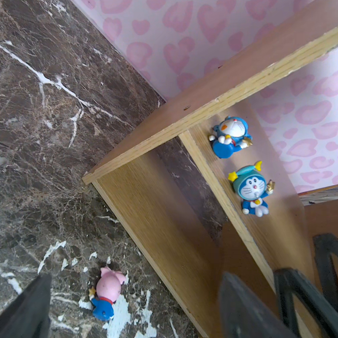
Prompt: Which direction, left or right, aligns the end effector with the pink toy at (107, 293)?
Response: Left, judging by the image.

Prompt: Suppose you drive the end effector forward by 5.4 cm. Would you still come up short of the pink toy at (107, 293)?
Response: Yep

